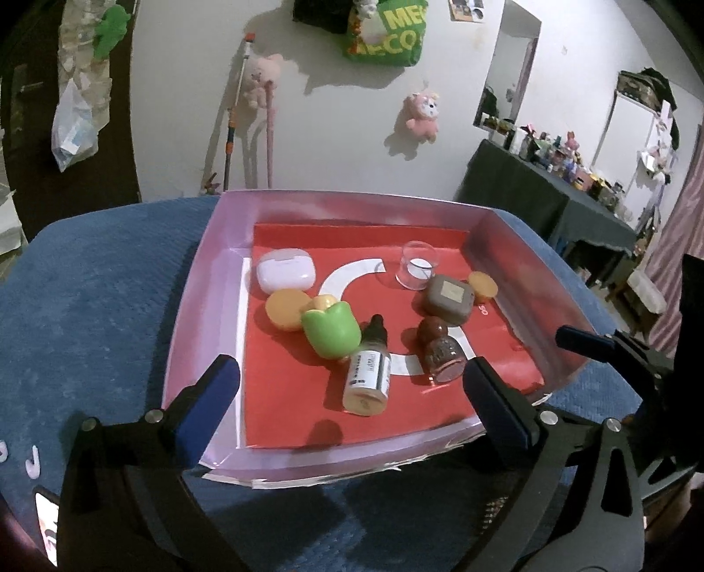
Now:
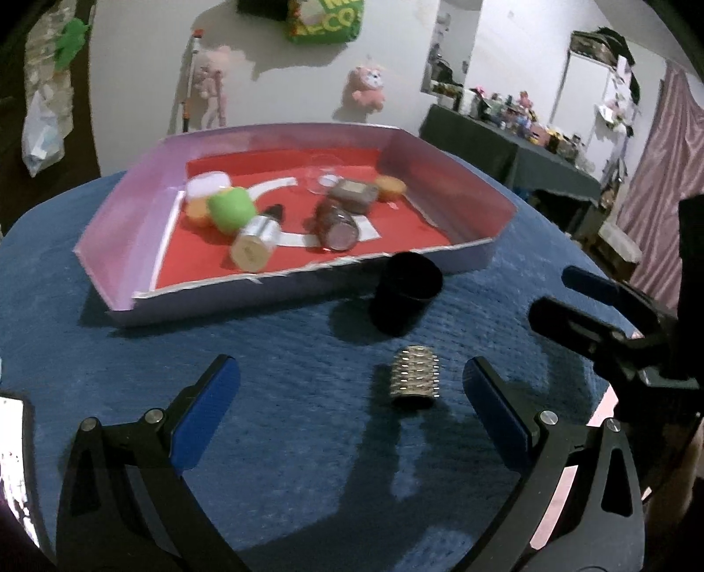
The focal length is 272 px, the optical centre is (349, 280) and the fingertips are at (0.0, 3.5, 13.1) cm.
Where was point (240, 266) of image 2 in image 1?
[350, 410]
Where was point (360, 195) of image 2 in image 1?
[460, 305]
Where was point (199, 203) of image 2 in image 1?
[283, 302]
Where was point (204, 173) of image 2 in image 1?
[281, 250]
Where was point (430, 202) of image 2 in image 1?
[515, 305]
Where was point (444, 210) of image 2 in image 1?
[527, 318]
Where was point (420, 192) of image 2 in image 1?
[506, 291]
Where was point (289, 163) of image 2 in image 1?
[374, 241]
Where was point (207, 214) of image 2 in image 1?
[299, 325]
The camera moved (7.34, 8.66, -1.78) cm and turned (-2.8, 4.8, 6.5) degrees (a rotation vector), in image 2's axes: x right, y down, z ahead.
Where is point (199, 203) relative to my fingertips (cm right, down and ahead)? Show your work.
Same point in image 1: (283, 302)
Lens distortion: too large to triangulate
Depth ≈ 22.0 cm
Right of the camera ≈ -14.1 cm
Down from the camera ≈ -7.2 cm
Offset = (right, down, depth) - fingertips = (-14.1, -7.2, 22.0) - (0.0, 3.5, 13.1) = (-14.1, -10.7, 8.9) cm
Would the fingertips close on that exact spot? no
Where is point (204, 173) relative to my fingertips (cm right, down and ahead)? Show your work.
Same point in image 1: (281, 250)
Lens distortion: too large to triangulate
Depth ≈ 25.0 cm
Right of the camera ≈ -15.8 cm
Down from the camera ≈ -11.7 cm
Offset = (right, down, depth) - fingertips = (-15.8, -11.7, 25.0) - (0.0, 3.5, 13.1) = (-15.8, -15.2, 11.9) cm
Would the fingertips close on that exact spot? no
